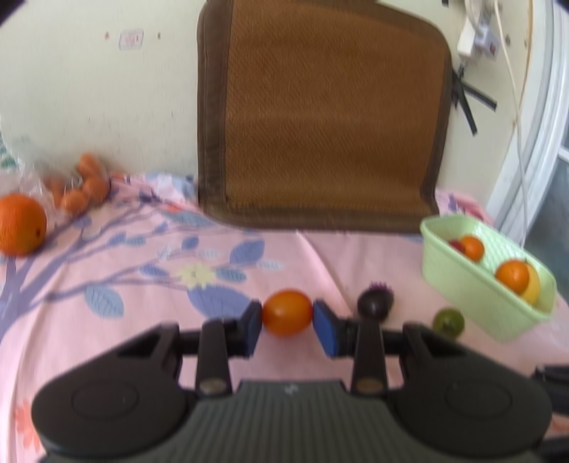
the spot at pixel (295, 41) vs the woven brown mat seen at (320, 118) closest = the spot at pixel (295, 41)
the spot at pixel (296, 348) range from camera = 16.3 cm
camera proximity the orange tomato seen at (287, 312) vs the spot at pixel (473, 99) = the orange tomato seen at (287, 312)
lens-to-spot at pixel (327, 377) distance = 14.7 cm
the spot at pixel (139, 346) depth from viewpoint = 7.9 cm
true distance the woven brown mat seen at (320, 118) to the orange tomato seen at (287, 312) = 27.8 cm
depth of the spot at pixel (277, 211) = 31.9 cm
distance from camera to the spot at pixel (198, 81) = 27.3 cm
